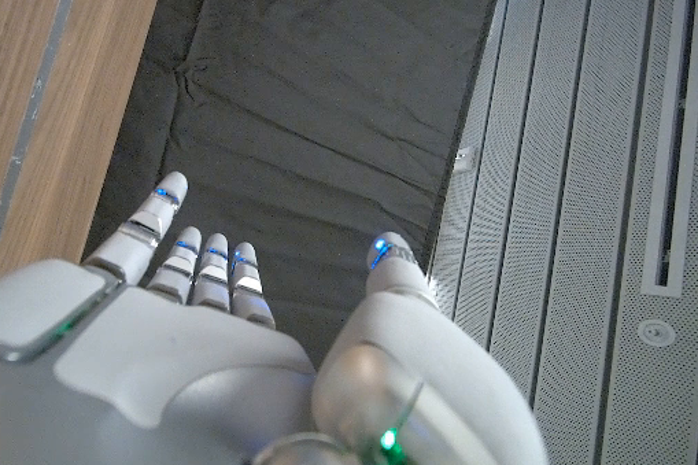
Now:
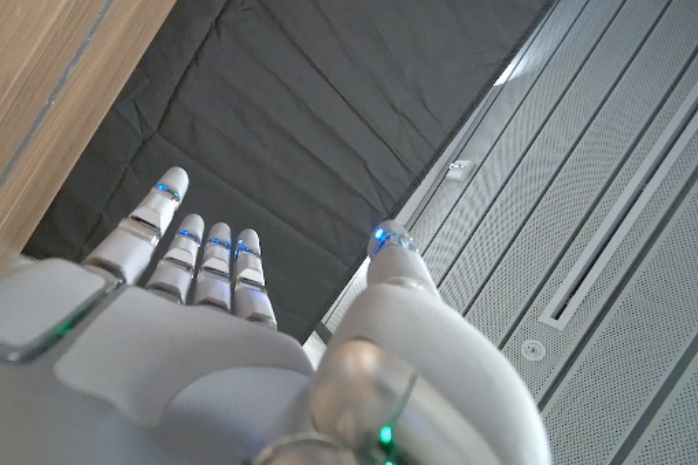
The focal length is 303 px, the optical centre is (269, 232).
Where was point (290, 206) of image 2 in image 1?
[314, 286]
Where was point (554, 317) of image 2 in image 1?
[660, 284]
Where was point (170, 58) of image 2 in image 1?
[131, 189]
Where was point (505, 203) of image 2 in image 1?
[529, 176]
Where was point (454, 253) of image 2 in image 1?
[498, 247]
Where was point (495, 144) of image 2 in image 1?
[488, 121]
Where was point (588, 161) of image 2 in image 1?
[601, 101]
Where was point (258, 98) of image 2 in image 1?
[240, 188]
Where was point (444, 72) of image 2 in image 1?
[424, 79]
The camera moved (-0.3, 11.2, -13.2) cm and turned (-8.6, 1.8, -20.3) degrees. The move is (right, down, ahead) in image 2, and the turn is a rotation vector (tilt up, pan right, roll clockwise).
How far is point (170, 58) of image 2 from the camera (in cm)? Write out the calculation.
In image 1: (131, 189)
Lens distortion: small, but non-square pixels can throw off triangulation
Estimated depth ≈ 70.0 cm
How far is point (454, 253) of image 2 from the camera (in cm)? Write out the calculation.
In image 1: (498, 247)
Lens distortion: small
Without the rotation = (498, 247) rotated by (8.6, -1.8, 20.3) degrees = (469, 277)
Shift in y = 277 - 253 = 24 px
Pixels from centre = 277 - 232 = 45 px
Depth = (focal length × move down - pixels from centre × move ahead) / shift = (303 × 11.2 - 45 × (-13.2)) / 24 = (3393.6 - (-594)) / 24 = 3987.6 / 24 = 166.2 cm
